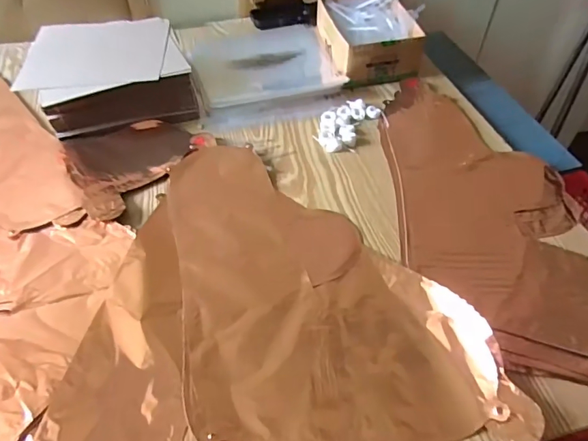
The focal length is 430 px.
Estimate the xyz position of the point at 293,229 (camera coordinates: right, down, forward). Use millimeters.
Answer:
(-1, 10, 491)

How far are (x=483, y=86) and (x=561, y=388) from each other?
19.41 inches

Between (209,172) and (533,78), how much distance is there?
102.1 cm

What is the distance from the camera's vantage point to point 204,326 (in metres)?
0.41

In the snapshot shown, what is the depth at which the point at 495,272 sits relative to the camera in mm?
464

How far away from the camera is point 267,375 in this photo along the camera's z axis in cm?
38.4

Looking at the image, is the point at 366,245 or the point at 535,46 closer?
the point at 366,245

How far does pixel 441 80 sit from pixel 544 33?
0.61 meters

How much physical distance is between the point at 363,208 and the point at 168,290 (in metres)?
0.24

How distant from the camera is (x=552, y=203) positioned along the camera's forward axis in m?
0.52

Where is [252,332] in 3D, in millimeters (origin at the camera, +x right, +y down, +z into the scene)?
(-40, 107, 413)

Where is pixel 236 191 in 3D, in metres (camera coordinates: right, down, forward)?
(-0.072, -0.036, 0.533)

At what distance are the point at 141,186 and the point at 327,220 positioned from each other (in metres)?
0.24

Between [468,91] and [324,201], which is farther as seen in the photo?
[468,91]

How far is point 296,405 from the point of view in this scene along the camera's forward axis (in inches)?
14.43

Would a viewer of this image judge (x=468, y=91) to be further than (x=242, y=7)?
No

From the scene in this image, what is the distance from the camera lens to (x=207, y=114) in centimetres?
64.1

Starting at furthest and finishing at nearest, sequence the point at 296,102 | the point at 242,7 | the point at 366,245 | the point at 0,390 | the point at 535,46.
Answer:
the point at 535,46 > the point at 242,7 > the point at 296,102 > the point at 366,245 > the point at 0,390

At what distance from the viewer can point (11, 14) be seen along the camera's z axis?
2.493 ft

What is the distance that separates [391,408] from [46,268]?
375mm

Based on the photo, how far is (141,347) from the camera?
39.8 cm

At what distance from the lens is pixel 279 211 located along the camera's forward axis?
51.1 cm

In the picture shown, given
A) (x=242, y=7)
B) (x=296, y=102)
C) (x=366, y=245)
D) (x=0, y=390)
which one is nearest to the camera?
(x=0, y=390)
